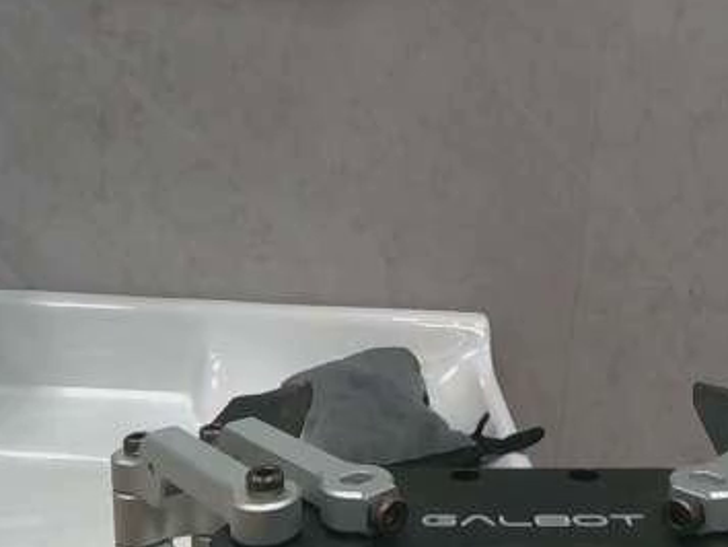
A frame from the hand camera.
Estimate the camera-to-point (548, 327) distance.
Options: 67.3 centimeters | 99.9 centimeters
67.3 centimeters
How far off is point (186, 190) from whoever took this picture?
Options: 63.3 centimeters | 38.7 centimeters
63.3 centimeters
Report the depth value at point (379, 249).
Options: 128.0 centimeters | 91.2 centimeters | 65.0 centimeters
65.0 centimeters
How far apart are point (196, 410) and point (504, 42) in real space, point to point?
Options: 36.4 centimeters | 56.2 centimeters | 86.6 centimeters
36.4 centimeters
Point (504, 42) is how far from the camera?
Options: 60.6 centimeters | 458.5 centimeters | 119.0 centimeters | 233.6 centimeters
60.6 centimeters
